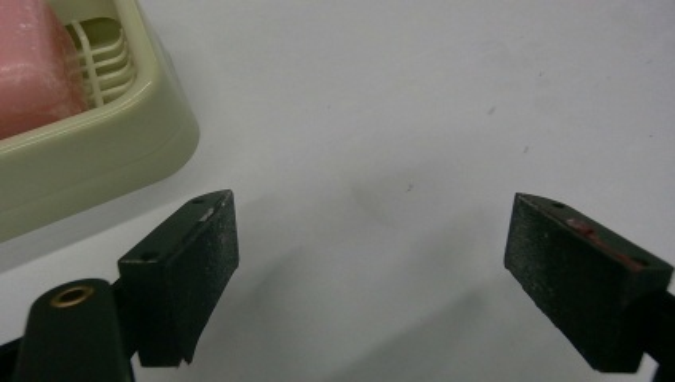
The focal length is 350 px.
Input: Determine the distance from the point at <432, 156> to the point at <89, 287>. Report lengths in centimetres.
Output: 11.3 cm.
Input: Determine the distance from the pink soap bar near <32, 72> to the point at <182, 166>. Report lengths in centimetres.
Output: 5.0 cm.
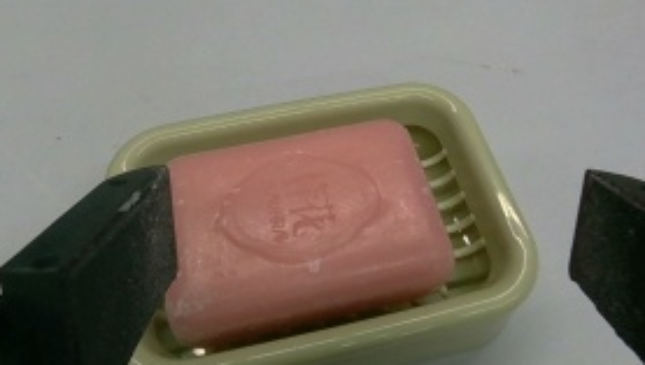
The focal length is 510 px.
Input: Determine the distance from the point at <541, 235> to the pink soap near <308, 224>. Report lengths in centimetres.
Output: 9.6 cm.
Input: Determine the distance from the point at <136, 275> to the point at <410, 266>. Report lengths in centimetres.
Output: 7.7 cm.
